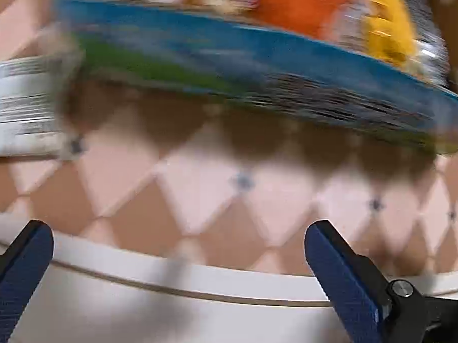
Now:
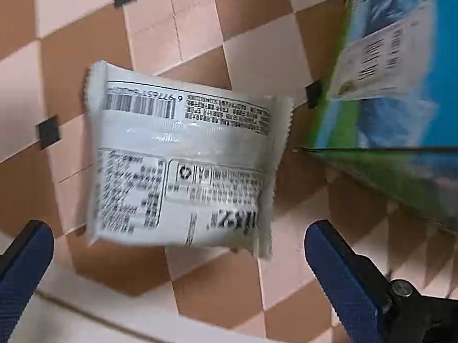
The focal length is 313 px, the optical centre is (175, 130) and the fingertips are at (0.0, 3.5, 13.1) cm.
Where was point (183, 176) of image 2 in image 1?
[4, 107]
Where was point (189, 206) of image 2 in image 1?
[9, 123]
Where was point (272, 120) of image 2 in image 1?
[63, 67]
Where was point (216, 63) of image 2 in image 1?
[30, 47]
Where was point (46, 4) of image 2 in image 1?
out of view
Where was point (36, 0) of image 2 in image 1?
out of view
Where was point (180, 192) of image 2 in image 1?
[3, 117]
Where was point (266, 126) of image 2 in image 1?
[55, 68]
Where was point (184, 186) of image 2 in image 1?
[5, 113]
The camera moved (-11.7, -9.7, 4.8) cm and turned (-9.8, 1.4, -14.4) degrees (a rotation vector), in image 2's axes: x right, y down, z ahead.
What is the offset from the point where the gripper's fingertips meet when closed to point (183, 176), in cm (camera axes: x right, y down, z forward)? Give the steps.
Match in image 1: (4, 107)
Lens distortion: too large to triangulate
Depth: about 15.3 cm
Right of the camera = (x - centre x) * depth / focal length = (183 - 175) * 15.3 / 313 = 0.4 cm
Down from the camera = (y - centre y) * depth / focal length = (176 - 130) * 15.3 / 313 = 2.2 cm
Offset = (right, down, depth) - fingertips = (0.4, 2.2, 15.3) - (0.0, 3.5, 13.1) = (0.4, -1.3, 2.2) cm
Between the fingers? no
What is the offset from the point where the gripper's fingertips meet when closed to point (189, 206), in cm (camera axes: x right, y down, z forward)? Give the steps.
Match in image 1: (9, 123)
Lens distortion: too large to triangulate
Depth: about 15.2 cm
Right of the camera = (x - centre x) * depth / focal length = (189 - 175) * 15.2 / 313 = 0.7 cm
Down from the camera = (y - centre y) * depth / focal length = (206 - 130) * 15.2 / 313 = 3.7 cm
Offset = (right, down, depth) - fingertips = (0.7, 3.7, 15.2) - (0.0, 3.5, 13.1) = (0.7, 0.2, 2.1) cm
Between the fingers? no
